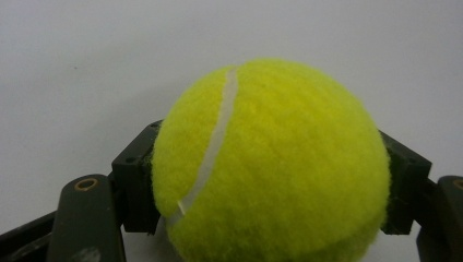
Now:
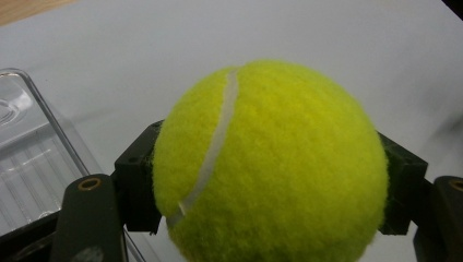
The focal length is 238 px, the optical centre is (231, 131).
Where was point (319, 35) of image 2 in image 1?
[434, 47]
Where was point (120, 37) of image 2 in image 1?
[21, 48]
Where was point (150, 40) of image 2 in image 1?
[81, 55]
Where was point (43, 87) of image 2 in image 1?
out of view
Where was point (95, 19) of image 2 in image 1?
out of view
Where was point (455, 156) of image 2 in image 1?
out of view
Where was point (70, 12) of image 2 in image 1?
out of view
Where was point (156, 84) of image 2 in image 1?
[71, 152]
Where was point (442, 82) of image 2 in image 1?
out of view
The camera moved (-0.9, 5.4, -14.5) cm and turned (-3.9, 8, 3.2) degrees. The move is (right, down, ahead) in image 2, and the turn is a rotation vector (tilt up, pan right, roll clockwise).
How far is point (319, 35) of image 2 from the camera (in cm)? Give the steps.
Match in image 1: (434, 47)
Lens distortion: small
With the camera's turn undone = (434, 47) rotated by (3.9, -8, -3.2) degrees = (382, 28)
Parallax in x = 382 − 319 = 63 px
Pixels from centre = 382 − 231 = 151 px
Depth = (focal length × move right − pixels from centre × move ahead) ÷ parallax = (238 × (-0.9) − 151 × (-14.5)) ÷ 63 = (-214.2 − (-2189.5)) ÷ 63 = 1975.3 ÷ 63 = 31.4 cm
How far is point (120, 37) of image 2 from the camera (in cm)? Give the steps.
Match in image 1: (21, 48)
Lens distortion: small
With the camera's turn undone = (21, 48) rotated by (3.9, -8, -3.2) degrees = (-60, 30)
Parallax in x = -60 − 120 = -180 px
Pixels from centre = -60 − 231 = -291 px
Depth = (focal length × move right − pixels from centre × move ahead) ÷ parallax = (238 × (-0.9) − (-291) × (-14.5)) ÷ (-180) = (-214.2 − 4219.5) ÷ (-180) = -4433.7 ÷ (-180) = 24.6 cm
